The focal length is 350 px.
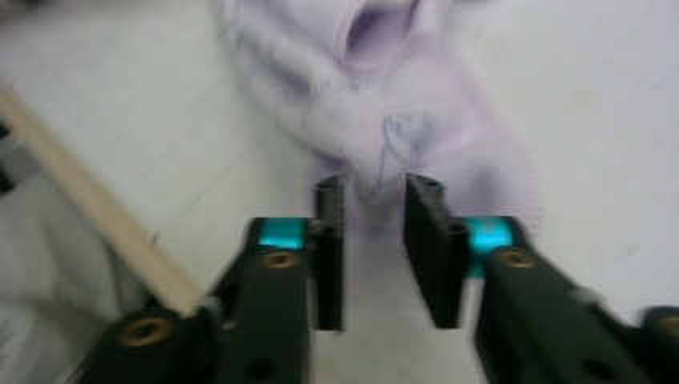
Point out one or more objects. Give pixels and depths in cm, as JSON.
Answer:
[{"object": "towel", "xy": [401, 144], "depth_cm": 16.5}]

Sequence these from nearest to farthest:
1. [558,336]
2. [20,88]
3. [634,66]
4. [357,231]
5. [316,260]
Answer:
[558,336], [316,260], [357,231], [634,66], [20,88]

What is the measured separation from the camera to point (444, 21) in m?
0.225

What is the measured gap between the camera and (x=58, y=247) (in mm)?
311

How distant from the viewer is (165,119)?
0.702 feet

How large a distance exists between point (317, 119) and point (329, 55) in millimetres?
38

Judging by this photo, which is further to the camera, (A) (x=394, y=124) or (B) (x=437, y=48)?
(B) (x=437, y=48)

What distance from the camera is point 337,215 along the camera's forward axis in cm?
8.6

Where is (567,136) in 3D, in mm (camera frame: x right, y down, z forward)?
(113, -28, 170)

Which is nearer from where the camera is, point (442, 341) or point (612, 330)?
point (612, 330)

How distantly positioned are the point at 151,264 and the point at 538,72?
229mm

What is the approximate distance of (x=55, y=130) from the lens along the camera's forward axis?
0.729ft

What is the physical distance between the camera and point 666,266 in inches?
5.31

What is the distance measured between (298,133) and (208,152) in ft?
0.172

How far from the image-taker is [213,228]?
169 millimetres

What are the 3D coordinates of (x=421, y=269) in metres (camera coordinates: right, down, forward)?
(0.023, 0.021, 0.094)

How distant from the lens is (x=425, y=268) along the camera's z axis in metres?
0.091
